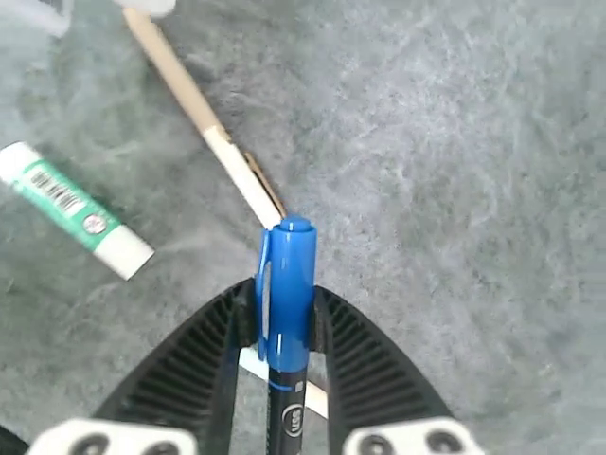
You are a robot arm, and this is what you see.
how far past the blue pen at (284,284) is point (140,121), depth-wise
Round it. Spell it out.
Nine centimetres

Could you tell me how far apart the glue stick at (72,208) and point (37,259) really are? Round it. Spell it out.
Five centimetres

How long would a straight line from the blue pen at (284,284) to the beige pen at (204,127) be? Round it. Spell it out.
Twelve centimetres

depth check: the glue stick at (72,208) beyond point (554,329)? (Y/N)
N

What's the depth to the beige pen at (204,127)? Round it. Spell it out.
Twenty-one centimetres

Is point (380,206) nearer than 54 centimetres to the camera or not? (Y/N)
Y

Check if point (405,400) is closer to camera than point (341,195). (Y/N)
Y

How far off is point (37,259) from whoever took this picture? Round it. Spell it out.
Twenty-three centimetres

